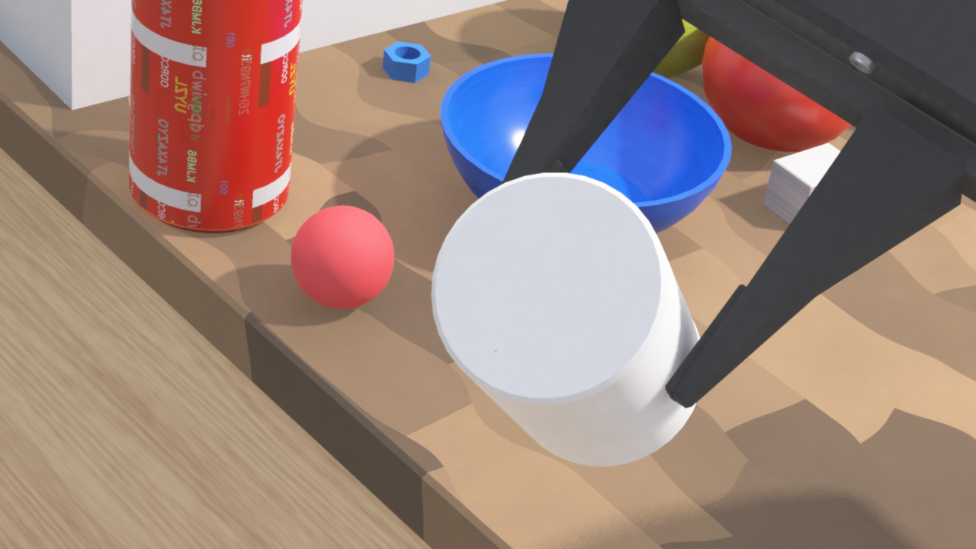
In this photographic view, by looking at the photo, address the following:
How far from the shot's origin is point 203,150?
73.9cm

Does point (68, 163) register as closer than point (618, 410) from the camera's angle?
No

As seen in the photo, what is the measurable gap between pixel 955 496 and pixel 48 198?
1.58 metres

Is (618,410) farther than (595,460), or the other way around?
(595,460)

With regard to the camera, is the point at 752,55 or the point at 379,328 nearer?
the point at 752,55

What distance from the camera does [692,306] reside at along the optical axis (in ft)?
2.51

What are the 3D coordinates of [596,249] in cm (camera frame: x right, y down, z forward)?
(1.9, -0.4, 32.9)

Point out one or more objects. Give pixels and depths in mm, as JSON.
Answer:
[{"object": "nut", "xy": [406, 62], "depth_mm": 881}, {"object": "ball", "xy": [342, 257], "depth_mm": 709}]

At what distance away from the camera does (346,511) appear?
5.773 ft

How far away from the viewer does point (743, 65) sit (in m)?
0.83

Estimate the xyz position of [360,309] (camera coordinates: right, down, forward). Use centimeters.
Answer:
(-5.0, 1.4, 73.7)

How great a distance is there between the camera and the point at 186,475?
1773 millimetres

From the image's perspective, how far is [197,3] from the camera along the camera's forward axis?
0.70m

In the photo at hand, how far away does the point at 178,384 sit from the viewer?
188.0 cm

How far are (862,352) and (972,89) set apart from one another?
42.3cm

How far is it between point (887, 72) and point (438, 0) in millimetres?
606

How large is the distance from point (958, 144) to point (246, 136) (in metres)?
0.43

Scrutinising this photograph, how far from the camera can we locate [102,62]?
827 millimetres
